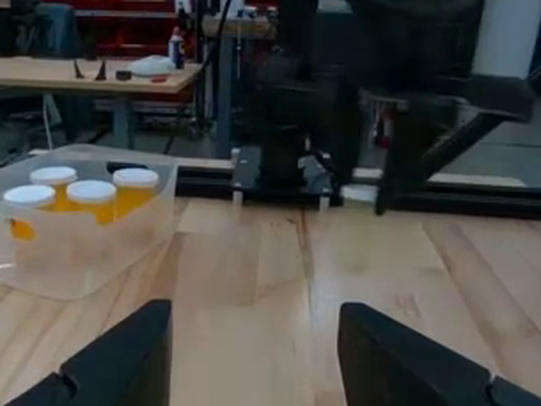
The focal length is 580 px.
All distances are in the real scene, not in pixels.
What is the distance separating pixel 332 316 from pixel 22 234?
265mm

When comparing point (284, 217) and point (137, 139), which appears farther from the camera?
point (137, 139)

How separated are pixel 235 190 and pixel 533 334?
0.375m

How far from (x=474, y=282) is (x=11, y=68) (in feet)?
7.893

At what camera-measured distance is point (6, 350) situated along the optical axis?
390 mm

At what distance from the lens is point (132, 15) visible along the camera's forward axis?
4.548 metres

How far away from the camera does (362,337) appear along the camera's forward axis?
9.3 cm

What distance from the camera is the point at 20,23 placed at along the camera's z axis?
10.246ft

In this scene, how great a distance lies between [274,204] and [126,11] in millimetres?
4281

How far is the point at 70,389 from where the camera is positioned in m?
0.067

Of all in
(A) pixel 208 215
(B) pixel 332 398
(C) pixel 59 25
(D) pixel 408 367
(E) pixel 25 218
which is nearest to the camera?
(D) pixel 408 367

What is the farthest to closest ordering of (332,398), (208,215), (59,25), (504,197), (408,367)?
(59,25)
(504,197)
(208,215)
(332,398)
(408,367)

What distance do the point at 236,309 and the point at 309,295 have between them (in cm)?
7.1

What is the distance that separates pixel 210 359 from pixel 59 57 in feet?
10.155

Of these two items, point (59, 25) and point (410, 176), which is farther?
point (59, 25)

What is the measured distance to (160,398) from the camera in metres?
0.090

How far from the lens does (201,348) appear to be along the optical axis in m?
0.416

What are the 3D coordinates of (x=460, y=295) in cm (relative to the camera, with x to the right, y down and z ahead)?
(17.0, 8.4, 53.3)

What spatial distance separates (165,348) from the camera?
9.1 centimetres

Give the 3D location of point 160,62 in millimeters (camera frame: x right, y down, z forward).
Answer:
(-485, -610, 2507)

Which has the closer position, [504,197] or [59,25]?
[504,197]

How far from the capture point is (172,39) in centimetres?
252.2

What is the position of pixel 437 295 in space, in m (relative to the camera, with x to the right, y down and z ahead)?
(0.148, 0.084, 0.529)
